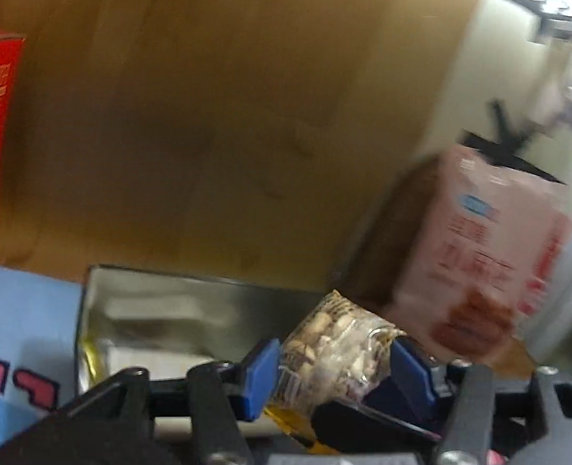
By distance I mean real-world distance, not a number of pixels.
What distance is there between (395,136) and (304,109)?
92 mm

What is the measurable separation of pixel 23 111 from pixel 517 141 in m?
0.52

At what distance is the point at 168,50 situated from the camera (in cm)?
27.4

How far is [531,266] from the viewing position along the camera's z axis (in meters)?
0.38

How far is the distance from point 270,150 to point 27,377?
0.27m

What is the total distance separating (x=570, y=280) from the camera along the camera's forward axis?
21.31 inches

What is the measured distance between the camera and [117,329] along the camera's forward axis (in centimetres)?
27.2

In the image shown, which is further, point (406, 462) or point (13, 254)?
point (13, 254)

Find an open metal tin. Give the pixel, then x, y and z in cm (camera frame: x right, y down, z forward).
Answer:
[206,298], at (-5.8, 4.7, 27.9)

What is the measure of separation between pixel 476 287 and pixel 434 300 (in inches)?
1.88

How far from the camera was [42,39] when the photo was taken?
242mm

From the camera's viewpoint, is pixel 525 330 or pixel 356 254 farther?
pixel 525 330

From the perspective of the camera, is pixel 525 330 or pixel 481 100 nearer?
pixel 481 100

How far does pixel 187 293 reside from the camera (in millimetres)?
272

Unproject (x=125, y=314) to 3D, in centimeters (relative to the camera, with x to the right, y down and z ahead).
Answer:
(-11.9, 5.8, 26.6)

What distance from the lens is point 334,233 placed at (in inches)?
16.23

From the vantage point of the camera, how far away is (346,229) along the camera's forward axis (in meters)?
0.41

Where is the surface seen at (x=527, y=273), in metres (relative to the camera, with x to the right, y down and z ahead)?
(0.272, 0.044, 0.382)
